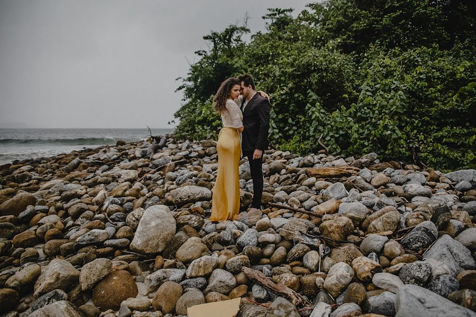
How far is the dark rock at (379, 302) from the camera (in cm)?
201.6
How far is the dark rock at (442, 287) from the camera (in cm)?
198.9
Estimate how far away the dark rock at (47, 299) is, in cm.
253.3
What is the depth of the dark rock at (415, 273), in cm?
217.6
